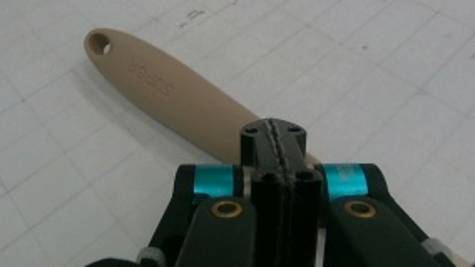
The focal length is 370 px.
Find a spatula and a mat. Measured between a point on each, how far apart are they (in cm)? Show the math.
Spatula: pixel (166, 92), depth ≈ 13.0 cm
Mat: pixel (464, 64), depth ≈ 15.1 cm
Offset across the image ≈ 12.2 cm
Depth offset = 15.1 − 13.0 = 2.1 cm
Total distance = √(offset across the image² + depth offset²) = √(12.2² + 2.1²) = 12.4 cm
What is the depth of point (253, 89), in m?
0.152
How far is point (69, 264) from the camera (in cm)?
11.6
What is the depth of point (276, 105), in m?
0.146
